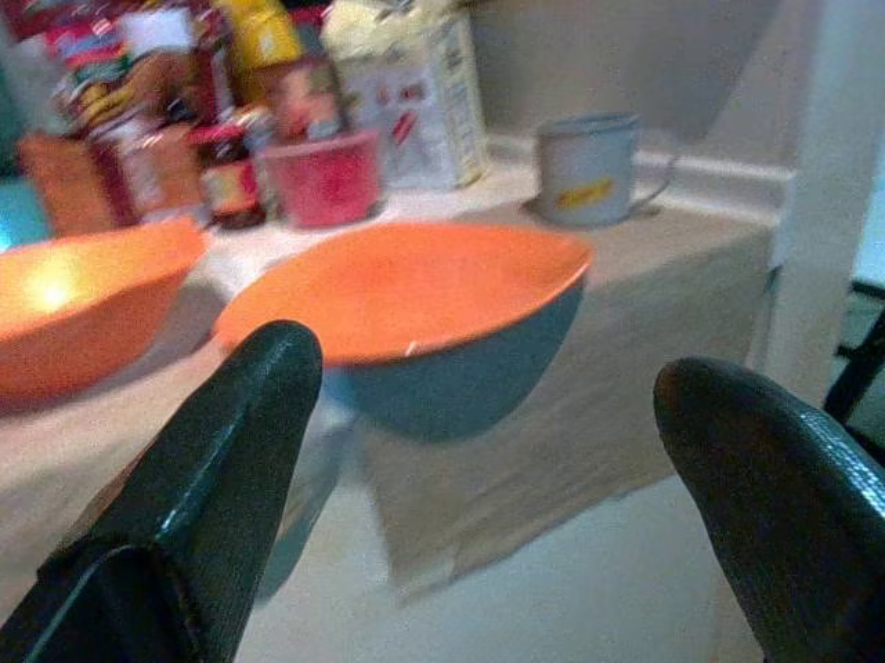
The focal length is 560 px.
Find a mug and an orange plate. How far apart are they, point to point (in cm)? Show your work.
Mug: at (603, 151), depth ≈ 42.5 cm
Orange plate: at (385, 293), depth ≈ 38.3 cm
Gap across the image ≈ 19.5 cm
Depth gap = 42.5 − 38.3 = 4.2 cm
Straight-line distance = √(gap across the image² + depth gap²) = √(19.5² + 4.2²) = 19.9 cm
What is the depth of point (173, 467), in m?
0.063
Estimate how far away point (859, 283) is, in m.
0.495
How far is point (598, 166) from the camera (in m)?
0.429
